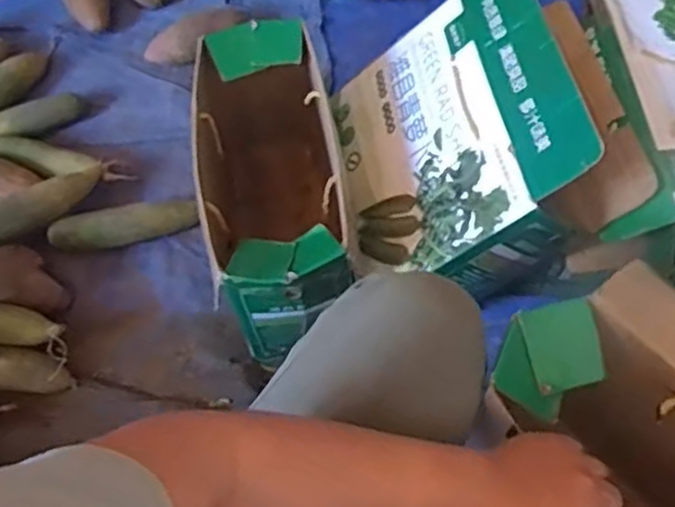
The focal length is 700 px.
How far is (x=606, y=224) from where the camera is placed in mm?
808

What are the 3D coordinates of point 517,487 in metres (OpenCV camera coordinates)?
(0.121, 0.157, 0.470)

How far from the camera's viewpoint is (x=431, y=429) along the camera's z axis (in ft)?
1.80

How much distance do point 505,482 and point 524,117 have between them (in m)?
0.42

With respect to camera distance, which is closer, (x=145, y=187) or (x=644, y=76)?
(x=644, y=76)

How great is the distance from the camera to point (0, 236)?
917 mm

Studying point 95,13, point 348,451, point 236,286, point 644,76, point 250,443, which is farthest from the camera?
point 95,13

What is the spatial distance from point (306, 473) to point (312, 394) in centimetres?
11.4

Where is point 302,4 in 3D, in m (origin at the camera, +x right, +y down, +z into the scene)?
(-0.063, -0.444, 1.230)

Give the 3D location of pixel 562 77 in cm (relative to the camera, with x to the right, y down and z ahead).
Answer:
(24.1, -18.9, 72.7)

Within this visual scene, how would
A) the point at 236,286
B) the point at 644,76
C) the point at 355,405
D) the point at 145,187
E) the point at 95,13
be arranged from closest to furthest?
1. the point at 355,405
2. the point at 236,286
3. the point at 644,76
4. the point at 145,187
5. the point at 95,13

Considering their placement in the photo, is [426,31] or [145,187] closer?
[426,31]

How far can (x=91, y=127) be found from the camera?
1081 millimetres

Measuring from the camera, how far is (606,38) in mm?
868

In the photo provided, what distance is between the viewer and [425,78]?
2.882 feet

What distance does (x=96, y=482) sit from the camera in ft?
0.91

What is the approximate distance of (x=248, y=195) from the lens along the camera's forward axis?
1060 mm

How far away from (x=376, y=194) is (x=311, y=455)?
0.51 meters

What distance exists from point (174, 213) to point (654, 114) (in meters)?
0.64

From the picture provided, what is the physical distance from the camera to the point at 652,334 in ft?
1.92

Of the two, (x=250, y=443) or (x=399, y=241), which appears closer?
(x=250, y=443)

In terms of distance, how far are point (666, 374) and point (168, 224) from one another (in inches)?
26.32

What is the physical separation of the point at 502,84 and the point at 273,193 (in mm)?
417
